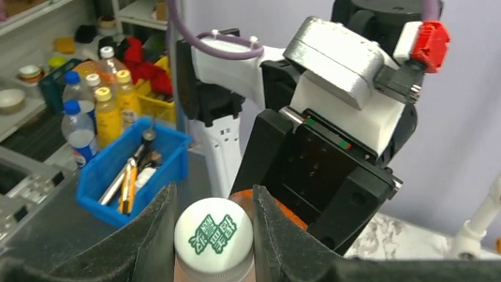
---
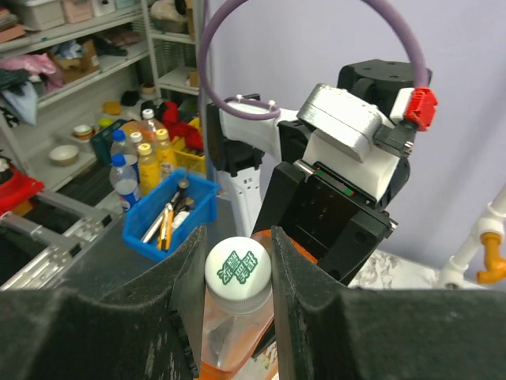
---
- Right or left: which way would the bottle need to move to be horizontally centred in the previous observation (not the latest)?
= right
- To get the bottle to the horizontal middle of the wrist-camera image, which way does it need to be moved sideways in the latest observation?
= right
